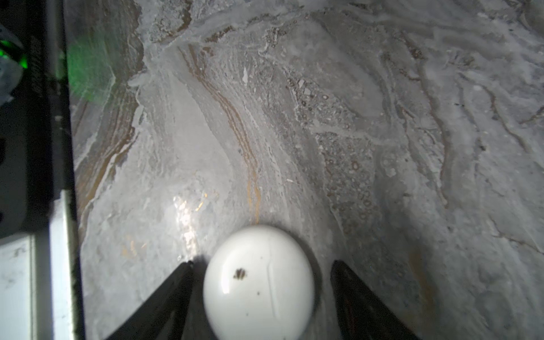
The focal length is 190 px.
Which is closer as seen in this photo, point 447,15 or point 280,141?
point 280,141

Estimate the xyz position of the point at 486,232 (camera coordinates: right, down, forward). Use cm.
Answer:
(12.2, 3.4, 10.3)

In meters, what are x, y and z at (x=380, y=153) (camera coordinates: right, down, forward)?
(0.072, -0.006, 0.115)

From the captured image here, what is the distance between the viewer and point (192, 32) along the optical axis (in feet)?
0.459

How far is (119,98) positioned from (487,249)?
0.758 feet

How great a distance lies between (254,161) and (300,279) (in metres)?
0.062

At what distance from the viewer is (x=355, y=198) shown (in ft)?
0.355

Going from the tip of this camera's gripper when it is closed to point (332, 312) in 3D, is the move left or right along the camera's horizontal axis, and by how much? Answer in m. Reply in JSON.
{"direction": "right", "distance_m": 0.036}

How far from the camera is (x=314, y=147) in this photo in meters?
0.116

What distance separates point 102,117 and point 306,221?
14.0 cm

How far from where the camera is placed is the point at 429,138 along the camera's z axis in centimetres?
11.8

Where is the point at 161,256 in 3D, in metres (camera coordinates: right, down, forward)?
(-0.053, 0.045, 0.101)

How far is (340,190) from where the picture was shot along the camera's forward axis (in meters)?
0.109

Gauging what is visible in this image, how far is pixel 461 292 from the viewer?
0.096m

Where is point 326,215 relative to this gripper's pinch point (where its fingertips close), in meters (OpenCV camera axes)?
(0.037, -0.024, 0.011)

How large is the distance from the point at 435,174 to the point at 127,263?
0.178 metres

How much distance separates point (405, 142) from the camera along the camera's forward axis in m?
0.117

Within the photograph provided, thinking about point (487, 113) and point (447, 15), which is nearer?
point (487, 113)

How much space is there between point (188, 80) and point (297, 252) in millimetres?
120

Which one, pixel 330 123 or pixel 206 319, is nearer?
pixel 206 319

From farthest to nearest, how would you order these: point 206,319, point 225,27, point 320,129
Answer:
1. point 225,27
2. point 320,129
3. point 206,319

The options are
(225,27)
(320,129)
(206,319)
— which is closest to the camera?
(206,319)

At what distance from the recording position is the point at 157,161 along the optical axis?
11.4 centimetres

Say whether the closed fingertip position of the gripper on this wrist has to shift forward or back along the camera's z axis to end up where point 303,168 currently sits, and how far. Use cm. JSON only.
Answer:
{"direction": "forward", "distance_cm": 1.9}

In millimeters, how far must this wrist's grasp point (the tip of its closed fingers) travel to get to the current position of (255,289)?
17

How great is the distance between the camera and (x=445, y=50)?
135 mm

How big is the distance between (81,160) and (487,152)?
246 millimetres
